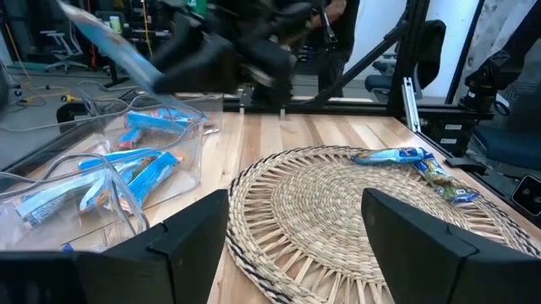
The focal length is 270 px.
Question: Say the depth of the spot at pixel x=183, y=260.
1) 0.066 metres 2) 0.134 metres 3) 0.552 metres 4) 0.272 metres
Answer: 1

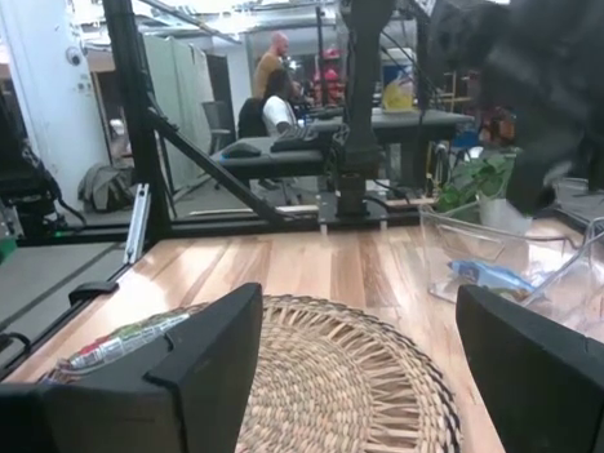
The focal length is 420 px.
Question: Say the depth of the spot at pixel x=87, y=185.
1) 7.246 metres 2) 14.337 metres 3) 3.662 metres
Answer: 3

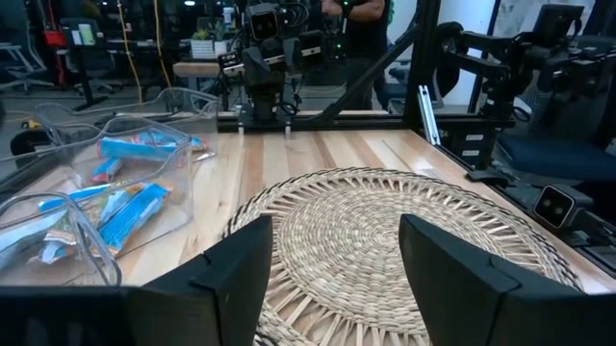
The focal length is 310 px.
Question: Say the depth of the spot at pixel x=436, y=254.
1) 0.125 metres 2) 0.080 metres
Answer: 2

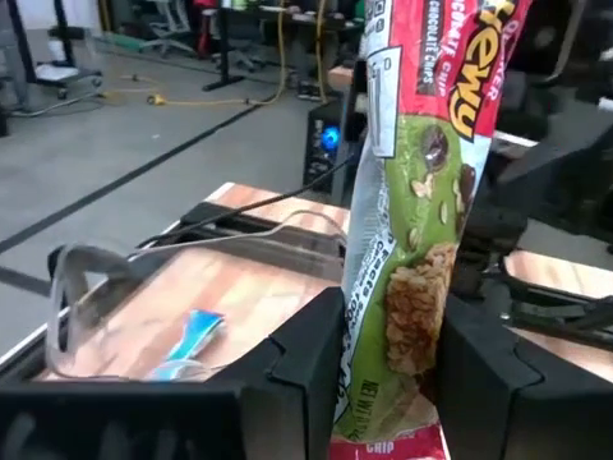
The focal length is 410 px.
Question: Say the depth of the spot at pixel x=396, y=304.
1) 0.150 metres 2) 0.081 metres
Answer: 2

